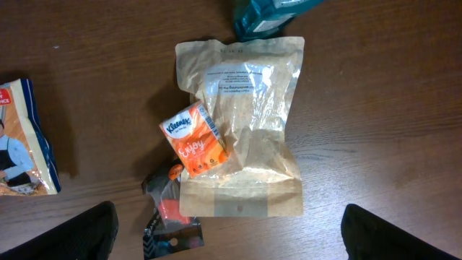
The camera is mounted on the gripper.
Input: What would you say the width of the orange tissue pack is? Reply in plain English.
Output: A grasp on the orange tissue pack requires a jaw opening of about 53 mm.
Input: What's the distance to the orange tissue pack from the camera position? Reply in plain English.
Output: The estimated depth of the orange tissue pack from the camera is 261 mm.
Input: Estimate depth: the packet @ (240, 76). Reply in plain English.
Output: The scene depth at the packet @ (240, 76) is 260 mm.
